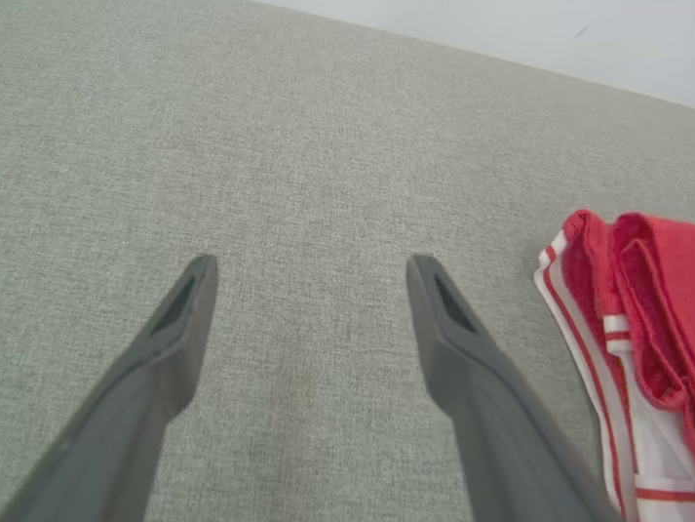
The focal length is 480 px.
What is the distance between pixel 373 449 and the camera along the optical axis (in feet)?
0.569

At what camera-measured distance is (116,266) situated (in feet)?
0.600

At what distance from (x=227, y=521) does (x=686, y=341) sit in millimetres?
175

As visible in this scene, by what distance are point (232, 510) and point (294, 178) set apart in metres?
0.145

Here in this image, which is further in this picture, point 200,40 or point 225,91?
point 200,40

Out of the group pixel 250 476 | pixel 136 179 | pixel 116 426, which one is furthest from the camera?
pixel 136 179

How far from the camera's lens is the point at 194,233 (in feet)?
0.655

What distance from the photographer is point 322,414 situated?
0.174 metres

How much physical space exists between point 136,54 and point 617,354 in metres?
0.297

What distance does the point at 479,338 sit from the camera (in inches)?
3.18

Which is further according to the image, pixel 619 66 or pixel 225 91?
pixel 619 66

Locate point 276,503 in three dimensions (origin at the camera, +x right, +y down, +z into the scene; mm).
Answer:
(-23, 78, 158)

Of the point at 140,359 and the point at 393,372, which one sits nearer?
the point at 140,359

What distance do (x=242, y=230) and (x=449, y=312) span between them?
13.6 centimetres

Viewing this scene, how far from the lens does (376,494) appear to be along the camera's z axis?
0.167m

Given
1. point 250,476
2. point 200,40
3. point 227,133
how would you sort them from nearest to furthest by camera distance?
point 250,476, point 227,133, point 200,40

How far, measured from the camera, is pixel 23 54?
25.2 centimetres

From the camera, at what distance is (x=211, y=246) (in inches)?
7.80

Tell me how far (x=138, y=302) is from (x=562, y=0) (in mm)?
598

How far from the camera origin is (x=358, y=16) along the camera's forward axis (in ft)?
1.819

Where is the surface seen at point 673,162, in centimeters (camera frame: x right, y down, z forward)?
(23.4, -7.1, 35.1)

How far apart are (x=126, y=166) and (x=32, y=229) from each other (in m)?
0.050

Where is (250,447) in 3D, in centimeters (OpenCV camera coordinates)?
(-3.3, 6.3, 16.3)
